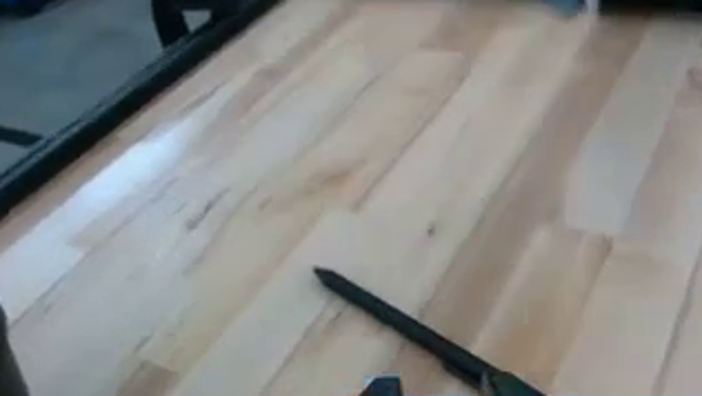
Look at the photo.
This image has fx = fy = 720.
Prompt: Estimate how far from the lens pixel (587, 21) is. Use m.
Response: Approximately 0.627m.

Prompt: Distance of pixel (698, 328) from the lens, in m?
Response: Looks like 0.345m.

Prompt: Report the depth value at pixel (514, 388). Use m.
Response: It's about 0.098m away.

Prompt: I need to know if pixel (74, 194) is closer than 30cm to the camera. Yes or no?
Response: No

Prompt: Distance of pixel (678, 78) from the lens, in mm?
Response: Its depth is about 531mm.

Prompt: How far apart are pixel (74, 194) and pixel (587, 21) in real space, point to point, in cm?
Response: approx 44.0cm

